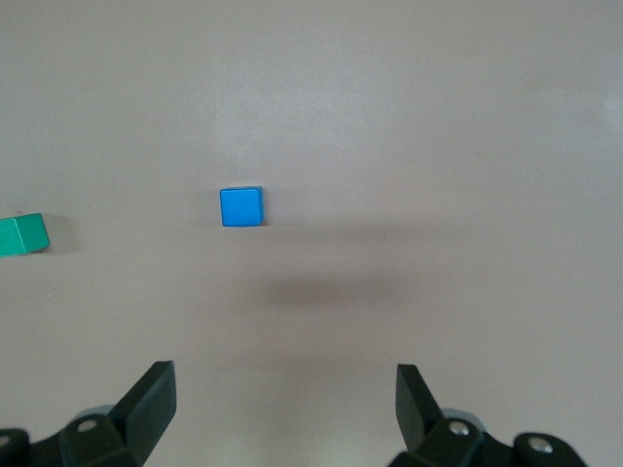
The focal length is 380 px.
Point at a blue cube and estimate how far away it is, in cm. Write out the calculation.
Pixel: (242, 207)
Edge pixels: (241, 188), (243, 227)
Span in the image = sqrt((243 - 241)**2 + (227 - 188)**2) = 39 px
Actual span ~ 5.1 cm
Depth = focal length * actual span / span in the image = 380 * 5.1 / 39 = 49.7 cm
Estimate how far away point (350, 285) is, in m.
0.564
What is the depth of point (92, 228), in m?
0.544
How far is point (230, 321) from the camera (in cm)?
57.3
